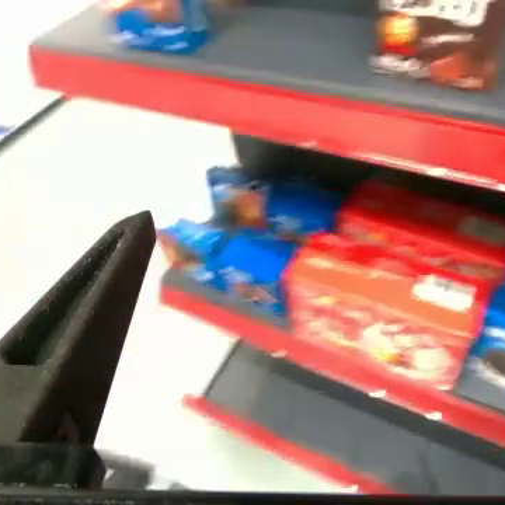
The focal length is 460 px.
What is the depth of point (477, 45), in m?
0.304
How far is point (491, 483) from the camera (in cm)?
92.8
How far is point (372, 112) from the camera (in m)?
0.336
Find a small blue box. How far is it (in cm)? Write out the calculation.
Position in the image: (160, 25)
Edges: (114, 26), (208, 26)
Size in pixels = 208 − 114 = 94 px
Real size ≈ 8.8 cm
Depth = focal length × real size / size in pixels = 460 × 8.8 / 94 = 43.1 cm
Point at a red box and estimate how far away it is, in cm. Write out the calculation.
Position in the image: (382, 306)
Edges: (286, 277), (474, 339)
Size in pixels = √((474 − 286)² + (339 − 277)²) = 198 px
Real size ≈ 23.7 cm
Depth = focal length × real size / size in pixels = 460 × 23.7 / 198 = 55.1 cm
